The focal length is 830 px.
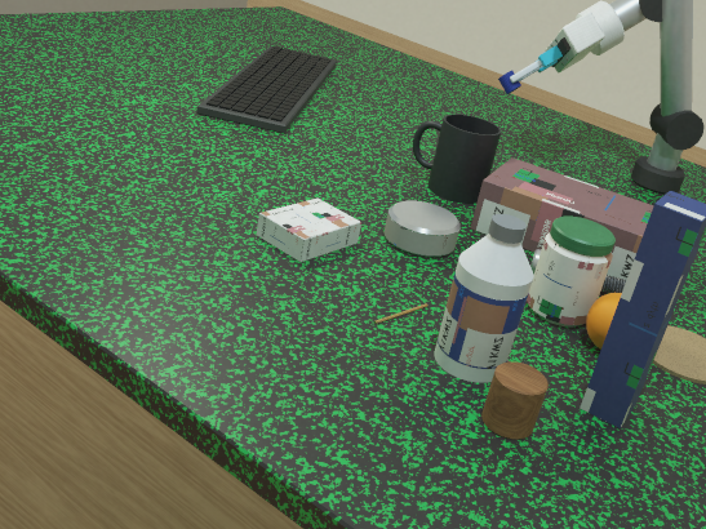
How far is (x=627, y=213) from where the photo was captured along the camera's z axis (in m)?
0.981

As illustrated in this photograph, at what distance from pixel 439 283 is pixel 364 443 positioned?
0.945 ft

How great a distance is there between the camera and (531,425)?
0.663m

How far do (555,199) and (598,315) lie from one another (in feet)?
0.748

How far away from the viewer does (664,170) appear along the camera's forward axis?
1274 mm

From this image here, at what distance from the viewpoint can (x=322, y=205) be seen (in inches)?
36.91

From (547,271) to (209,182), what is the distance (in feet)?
1.391

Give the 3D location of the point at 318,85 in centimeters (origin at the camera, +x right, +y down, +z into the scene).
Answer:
(-5.9, -30.6, 141.8)

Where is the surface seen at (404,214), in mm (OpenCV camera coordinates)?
(59, -57, 938)

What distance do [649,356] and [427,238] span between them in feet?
1.019

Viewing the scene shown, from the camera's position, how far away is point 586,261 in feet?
2.636

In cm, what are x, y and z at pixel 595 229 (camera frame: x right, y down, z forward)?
(24.9, -3.6, 83.2)

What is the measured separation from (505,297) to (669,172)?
0.715 metres

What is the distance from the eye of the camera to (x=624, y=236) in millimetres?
935

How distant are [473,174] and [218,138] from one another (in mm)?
350

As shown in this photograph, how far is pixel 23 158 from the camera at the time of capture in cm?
97.5

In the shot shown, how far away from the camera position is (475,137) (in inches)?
41.36

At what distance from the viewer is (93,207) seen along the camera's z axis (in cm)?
89.8
